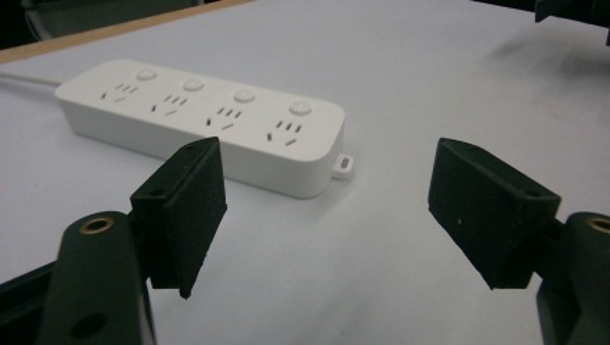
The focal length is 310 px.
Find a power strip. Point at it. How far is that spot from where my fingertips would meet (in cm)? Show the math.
Where the fingertips would meet: pixel (318, 159), depth ≈ 10.8 cm
Power strip: pixel (140, 105), depth ≈ 20.9 cm
Forward = object depth - fingertip depth = 20.9 - 10.8 = 10.1 cm
Right of the fingertips ≈ -11.6 cm
Down from the fingertips ≈ -4.1 cm
Straight-line distance = √(forward² + right² + down²) = √(10.1² + (-11.6)² + (-4.1)²) = 15.9 cm
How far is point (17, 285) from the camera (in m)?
0.063
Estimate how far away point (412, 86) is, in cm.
30.8
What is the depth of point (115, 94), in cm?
21.9
